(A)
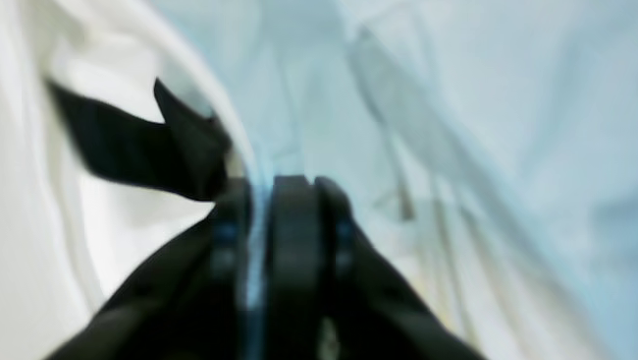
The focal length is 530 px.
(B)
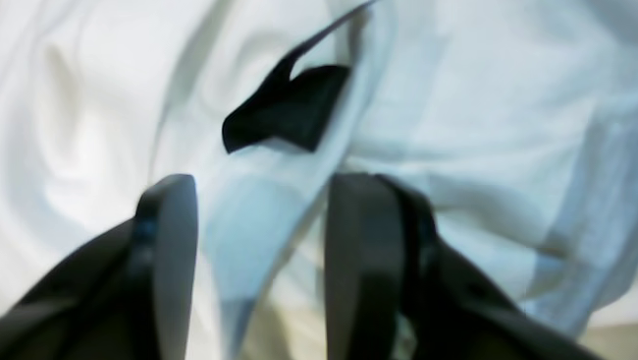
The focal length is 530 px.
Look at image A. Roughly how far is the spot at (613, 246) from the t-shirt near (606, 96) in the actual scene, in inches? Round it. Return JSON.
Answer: {"answer_in": 2}
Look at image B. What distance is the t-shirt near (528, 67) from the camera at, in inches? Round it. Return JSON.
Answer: {"answer_in": 5}
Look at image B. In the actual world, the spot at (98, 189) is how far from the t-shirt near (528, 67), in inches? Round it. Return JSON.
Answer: {"answer_in": 5}
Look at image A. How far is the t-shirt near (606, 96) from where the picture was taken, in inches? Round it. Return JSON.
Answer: {"answer_in": 8}
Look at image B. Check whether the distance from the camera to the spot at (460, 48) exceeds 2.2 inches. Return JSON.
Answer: {"answer": true}
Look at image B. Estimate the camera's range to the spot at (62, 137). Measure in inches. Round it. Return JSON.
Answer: {"answer_in": 6}
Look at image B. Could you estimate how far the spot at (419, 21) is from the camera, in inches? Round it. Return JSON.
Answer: {"answer_in": 6}
